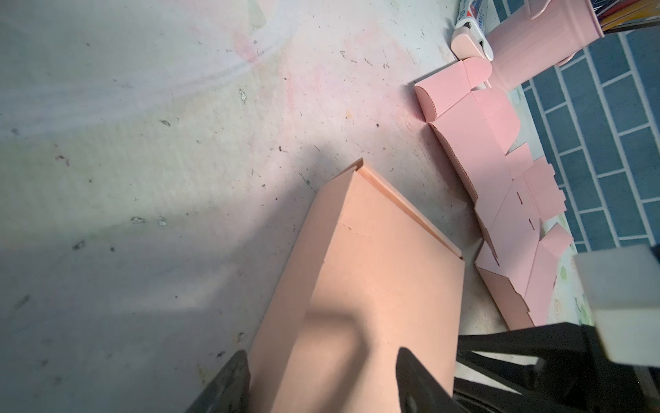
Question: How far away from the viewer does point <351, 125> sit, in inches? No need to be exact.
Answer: 8 in

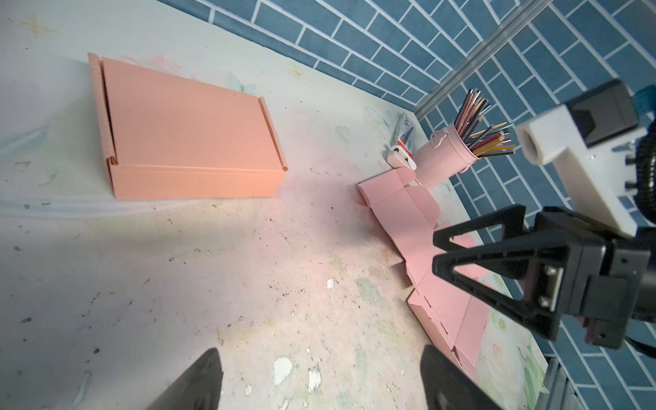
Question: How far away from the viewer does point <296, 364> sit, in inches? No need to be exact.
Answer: 9 in

